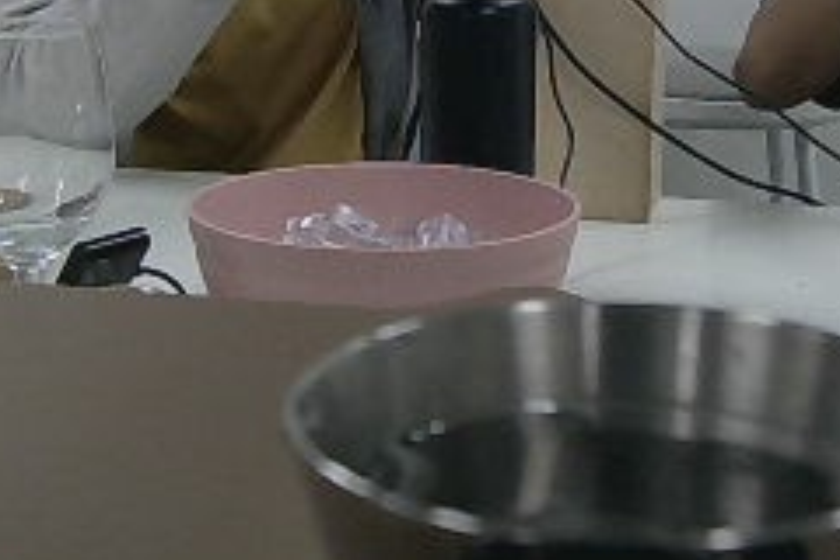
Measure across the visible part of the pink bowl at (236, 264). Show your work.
Actual size ≈ 18.0 cm
Opposite edges: (190, 234), (575, 234)
Size in the image = 575 - 190 = 385 px
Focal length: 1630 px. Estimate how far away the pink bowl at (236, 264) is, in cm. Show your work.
Depth = focal length × actual size / size in the image = 1630 × 18.0 / 385 = 76.2 cm
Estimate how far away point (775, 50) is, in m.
1.481
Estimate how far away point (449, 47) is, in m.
0.963
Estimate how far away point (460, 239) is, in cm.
85.5
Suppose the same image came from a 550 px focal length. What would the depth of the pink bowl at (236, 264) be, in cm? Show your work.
Depth = focal length × actual size / size in the image = 550 × 18.0 / 385 = 25.7 cm
